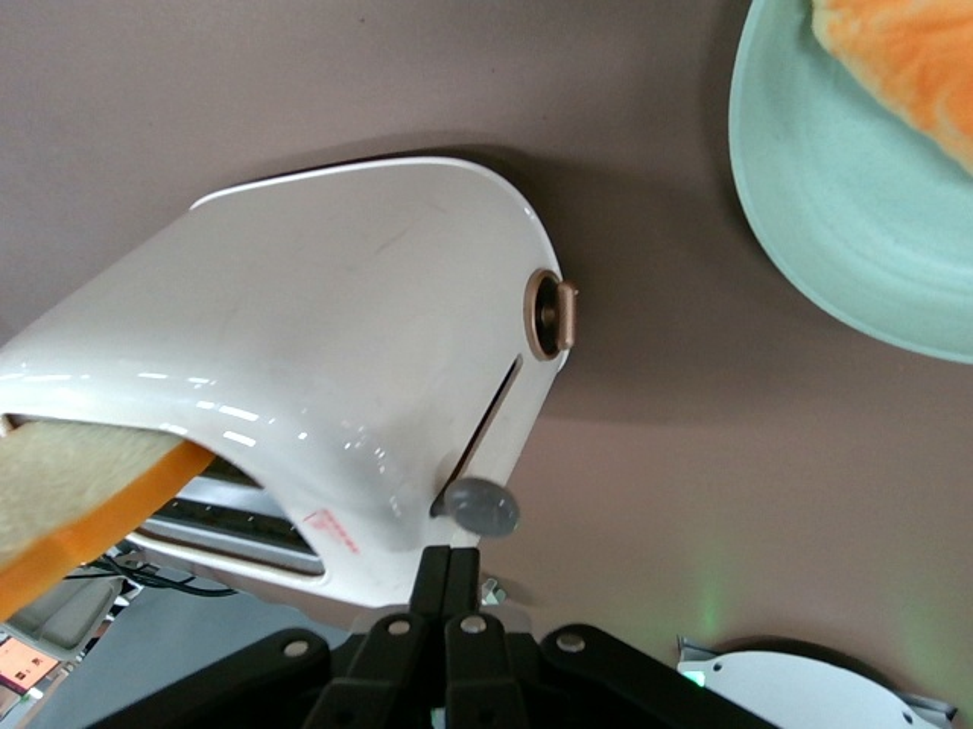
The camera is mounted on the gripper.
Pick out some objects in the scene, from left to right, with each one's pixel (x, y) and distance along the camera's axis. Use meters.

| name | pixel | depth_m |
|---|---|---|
| bread slice | [70, 492] | 0.188 |
| white toaster | [350, 343] | 0.177 |
| mint green plate | [859, 210] | 0.215 |
| bread slice | [914, 56] | 0.154 |

